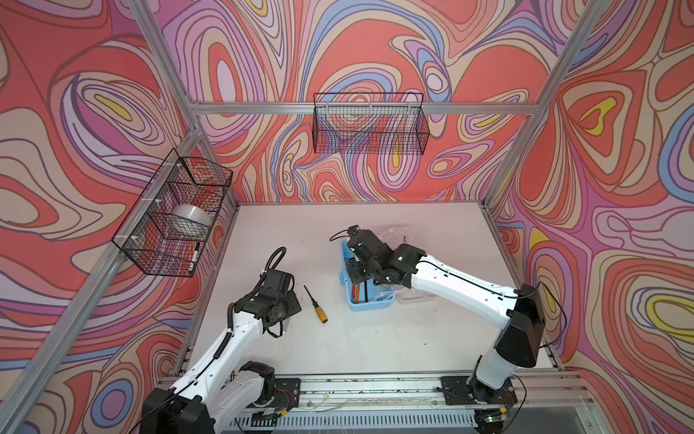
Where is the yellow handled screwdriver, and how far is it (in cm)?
(322, 316), 88.1 cm
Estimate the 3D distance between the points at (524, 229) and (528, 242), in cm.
5.3
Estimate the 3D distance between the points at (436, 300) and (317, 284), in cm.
42.5
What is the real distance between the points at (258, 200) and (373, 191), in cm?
55.6
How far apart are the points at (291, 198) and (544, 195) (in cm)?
100.7
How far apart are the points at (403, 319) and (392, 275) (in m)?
0.419
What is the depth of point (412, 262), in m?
0.538
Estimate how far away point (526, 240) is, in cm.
100.4
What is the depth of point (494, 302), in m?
0.457
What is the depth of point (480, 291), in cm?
47.4
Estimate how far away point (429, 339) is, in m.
0.855
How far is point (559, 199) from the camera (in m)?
0.845
